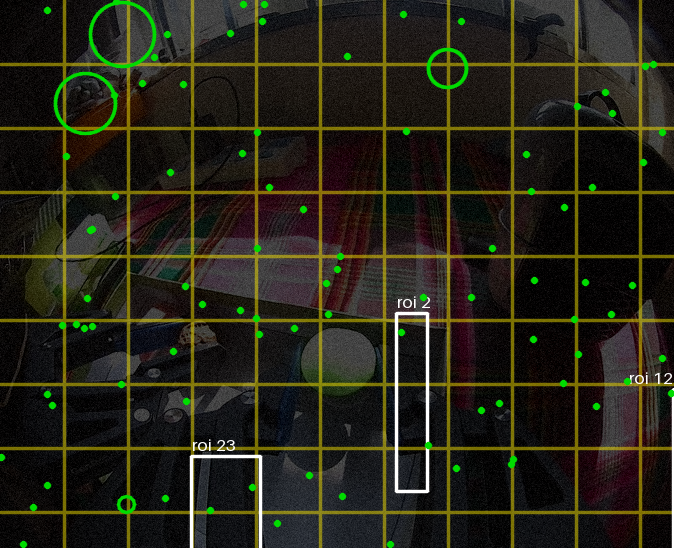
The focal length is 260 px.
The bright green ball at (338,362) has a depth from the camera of 4.2 in.
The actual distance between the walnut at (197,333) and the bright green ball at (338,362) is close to 3.4 in.
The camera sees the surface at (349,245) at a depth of 7.8 in.
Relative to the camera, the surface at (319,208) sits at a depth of 9.3 in.
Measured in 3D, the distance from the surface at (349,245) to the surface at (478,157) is 9.3 in.
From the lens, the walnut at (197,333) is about 5.4 in away.
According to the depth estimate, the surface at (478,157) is 10.8 in from the camera.
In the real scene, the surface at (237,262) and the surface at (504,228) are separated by 7.6 in, point to point.
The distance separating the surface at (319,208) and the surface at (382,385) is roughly 7.2 in.
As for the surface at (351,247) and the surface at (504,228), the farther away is the surface at (351,247).
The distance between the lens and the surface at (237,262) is 8.1 in.
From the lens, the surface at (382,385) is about 3.7 in away.
